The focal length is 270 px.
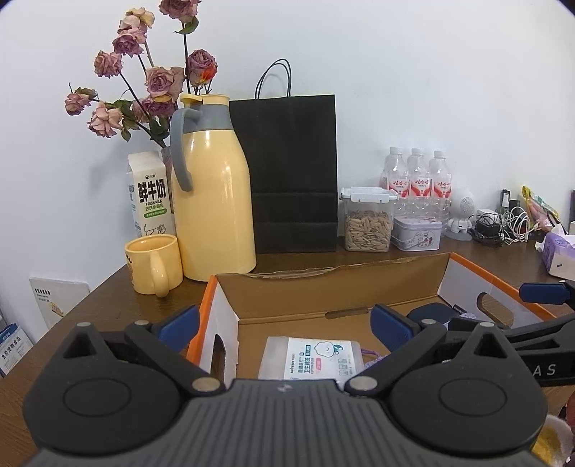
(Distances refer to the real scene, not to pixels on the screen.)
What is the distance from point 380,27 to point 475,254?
61.6 centimetres

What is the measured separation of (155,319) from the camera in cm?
33.0

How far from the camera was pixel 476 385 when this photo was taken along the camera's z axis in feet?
0.16

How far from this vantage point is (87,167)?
631 mm

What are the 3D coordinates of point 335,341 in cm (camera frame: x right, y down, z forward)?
(4.4, 8.9, 22.2)

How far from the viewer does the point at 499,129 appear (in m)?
0.56

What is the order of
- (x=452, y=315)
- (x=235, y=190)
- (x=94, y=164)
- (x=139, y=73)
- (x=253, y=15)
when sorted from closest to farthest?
(x=452, y=315)
(x=235, y=190)
(x=253, y=15)
(x=139, y=73)
(x=94, y=164)

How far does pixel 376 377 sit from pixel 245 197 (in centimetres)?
40.8

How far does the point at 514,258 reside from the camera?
458 mm

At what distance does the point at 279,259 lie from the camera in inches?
21.07

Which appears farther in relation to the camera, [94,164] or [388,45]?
[94,164]

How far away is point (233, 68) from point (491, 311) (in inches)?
27.80

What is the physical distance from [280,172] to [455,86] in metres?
0.56

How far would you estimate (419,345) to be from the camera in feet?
0.25

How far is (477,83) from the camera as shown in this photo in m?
0.53

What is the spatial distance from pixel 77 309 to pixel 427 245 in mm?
699

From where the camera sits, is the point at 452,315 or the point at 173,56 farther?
the point at 173,56

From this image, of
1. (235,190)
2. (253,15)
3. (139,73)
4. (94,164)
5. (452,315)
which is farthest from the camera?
(94,164)

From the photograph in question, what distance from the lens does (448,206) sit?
1.964ft

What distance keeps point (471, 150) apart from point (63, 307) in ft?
5.02

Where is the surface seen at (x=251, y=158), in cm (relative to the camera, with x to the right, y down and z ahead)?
(-6.9, -16.8, 53.1)

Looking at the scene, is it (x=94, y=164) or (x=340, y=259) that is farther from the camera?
(x=94, y=164)

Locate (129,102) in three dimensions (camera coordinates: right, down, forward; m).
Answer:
(-0.344, -0.305, 0.462)
